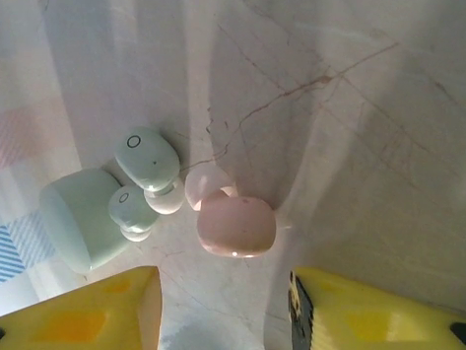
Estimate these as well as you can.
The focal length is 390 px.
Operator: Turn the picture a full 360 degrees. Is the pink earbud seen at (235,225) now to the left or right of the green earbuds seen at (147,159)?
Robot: right
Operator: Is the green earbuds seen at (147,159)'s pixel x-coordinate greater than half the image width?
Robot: no
